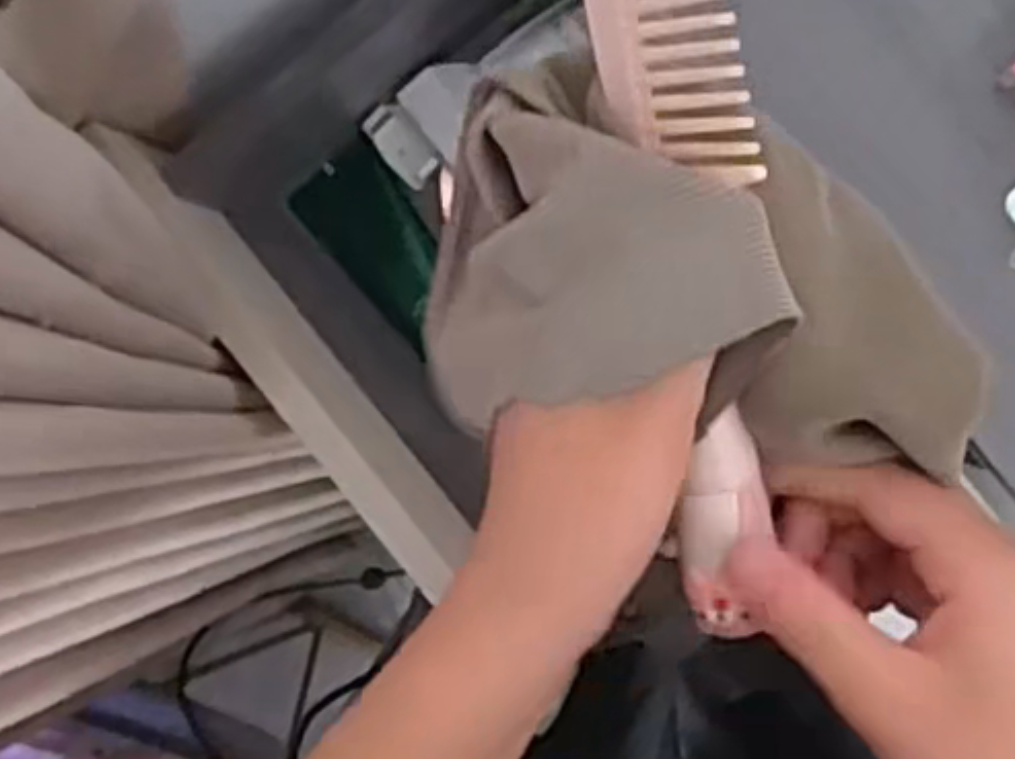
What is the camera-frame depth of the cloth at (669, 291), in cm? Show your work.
Edge pixels: (424, 352), (980, 352)
Actual size across the line of sight ≈ 14.2 cm
Size in pixels = 980 - 424 = 556 px
Focal length ≈ 1310 px
Depth = focal length · actual size / size in pixels = 1310 · 14.2 / 556 = 33.5 cm
